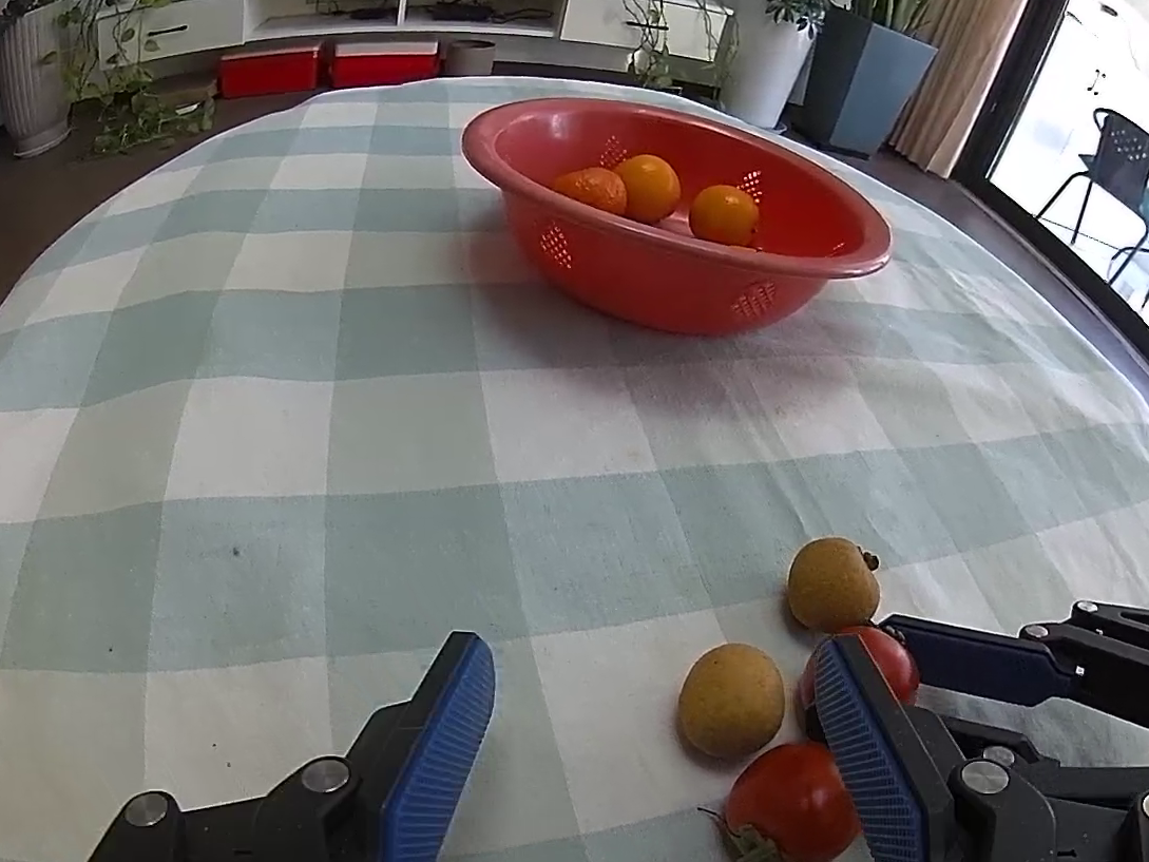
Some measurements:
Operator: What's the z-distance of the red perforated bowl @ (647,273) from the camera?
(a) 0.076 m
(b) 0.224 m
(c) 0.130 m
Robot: (b)
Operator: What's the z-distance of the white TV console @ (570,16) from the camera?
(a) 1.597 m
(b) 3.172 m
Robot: (a)
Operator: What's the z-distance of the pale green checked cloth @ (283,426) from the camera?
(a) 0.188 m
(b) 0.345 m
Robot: (a)
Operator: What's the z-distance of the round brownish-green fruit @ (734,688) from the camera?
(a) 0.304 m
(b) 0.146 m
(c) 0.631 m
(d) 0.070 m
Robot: (b)
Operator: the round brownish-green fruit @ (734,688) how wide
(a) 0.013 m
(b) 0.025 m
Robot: (b)
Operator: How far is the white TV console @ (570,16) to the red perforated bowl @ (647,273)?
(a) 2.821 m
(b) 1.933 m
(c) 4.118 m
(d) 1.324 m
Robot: (b)
